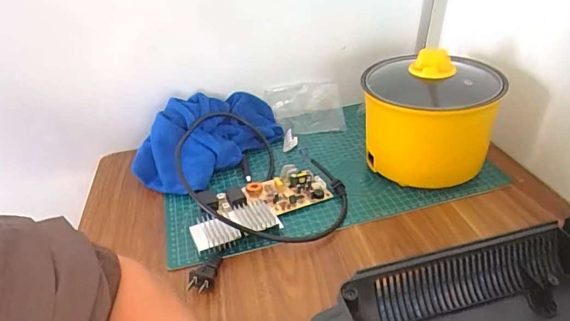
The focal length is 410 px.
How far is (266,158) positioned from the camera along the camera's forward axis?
2.129ft

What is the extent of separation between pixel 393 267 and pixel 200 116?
378mm

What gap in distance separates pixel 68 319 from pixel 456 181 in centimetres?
44.3

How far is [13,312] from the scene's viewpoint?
0.229 meters

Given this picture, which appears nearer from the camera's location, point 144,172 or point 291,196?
point 291,196

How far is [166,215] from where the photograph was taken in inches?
21.64

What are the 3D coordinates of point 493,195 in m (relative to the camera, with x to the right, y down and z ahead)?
(0.269, 0.045, 0.534)

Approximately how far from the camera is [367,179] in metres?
0.576

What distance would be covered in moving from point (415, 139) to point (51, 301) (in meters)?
0.402

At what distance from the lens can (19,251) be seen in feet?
0.822

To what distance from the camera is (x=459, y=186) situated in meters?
0.539

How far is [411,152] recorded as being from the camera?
50.9 cm

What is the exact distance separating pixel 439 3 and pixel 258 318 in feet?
1.850

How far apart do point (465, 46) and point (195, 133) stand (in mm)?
526

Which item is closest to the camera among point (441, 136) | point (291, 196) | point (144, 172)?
point (441, 136)

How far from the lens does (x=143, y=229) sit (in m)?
0.531

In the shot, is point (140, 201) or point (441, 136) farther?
point (140, 201)

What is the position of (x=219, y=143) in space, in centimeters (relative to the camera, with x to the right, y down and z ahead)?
(-9.9, -2.5, 62.1)

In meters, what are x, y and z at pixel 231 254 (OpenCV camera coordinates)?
(-0.061, 0.107, 0.475)

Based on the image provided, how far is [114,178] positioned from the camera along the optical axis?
2.110ft

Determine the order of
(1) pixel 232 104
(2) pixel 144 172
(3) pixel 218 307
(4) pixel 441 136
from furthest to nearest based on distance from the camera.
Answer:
(1) pixel 232 104 > (2) pixel 144 172 > (4) pixel 441 136 > (3) pixel 218 307

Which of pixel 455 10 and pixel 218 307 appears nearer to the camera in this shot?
pixel 218 307

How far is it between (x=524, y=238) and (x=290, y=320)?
0.743ft
